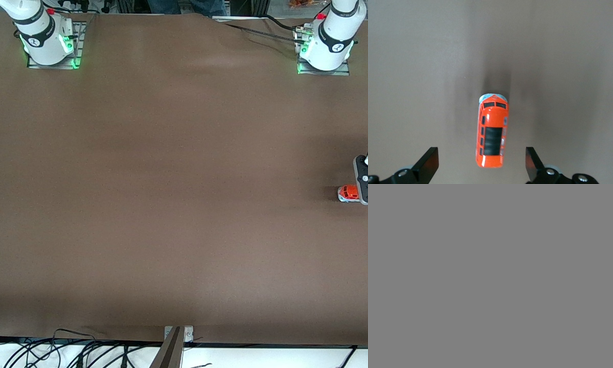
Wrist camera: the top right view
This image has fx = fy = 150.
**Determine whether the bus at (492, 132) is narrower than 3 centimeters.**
no

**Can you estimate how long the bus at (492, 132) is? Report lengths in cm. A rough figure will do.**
12

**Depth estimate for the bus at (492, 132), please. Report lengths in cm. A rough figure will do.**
23

